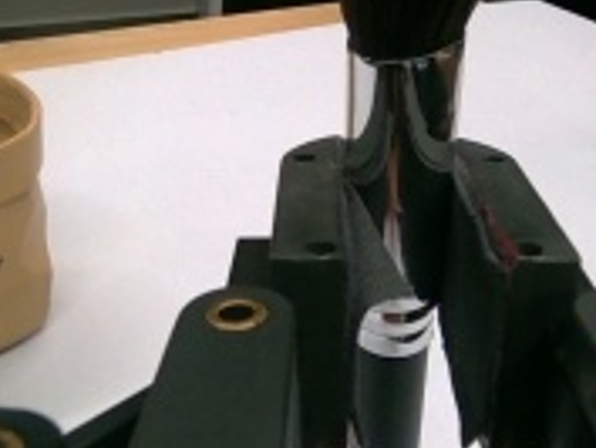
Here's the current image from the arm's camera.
Question: what's the real distance the spot at (99,48) to the spot at (65,207)
Round it.
Answer: 23 cm

Question: Could you estimate how far the spot at (52,392) is from the camera? Round it.
Answer: 23 cm

Question: Which one is less deep in the scene, the spot at (341,149) or the spot at (304,389)?
Answer: the spot at (304,389)

Question: Checking: how far is the spot at (65,207) from my camera right now? Round it.
Answer: 32 cm

Question: Estimate how far from the lens the spot at (412,156) is. Round it.
Answer: 9 cm

Question: How far away from the viewer does the spot at (99,48) sit? Round it.
Answer: 51 cm

